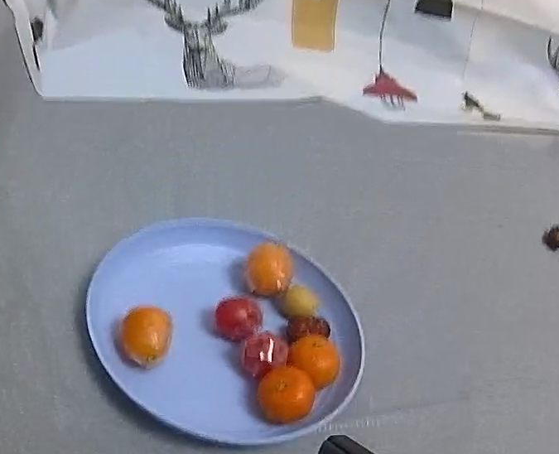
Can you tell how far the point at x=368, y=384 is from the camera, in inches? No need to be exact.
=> 17 inches
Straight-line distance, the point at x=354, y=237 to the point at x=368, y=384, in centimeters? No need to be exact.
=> 16 centimeters
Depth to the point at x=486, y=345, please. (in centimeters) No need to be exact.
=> 50 centimeters
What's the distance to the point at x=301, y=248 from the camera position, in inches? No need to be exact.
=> 21 inches
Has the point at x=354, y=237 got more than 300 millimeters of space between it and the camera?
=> yes
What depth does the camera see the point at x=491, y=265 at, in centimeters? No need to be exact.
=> 58 centimeters
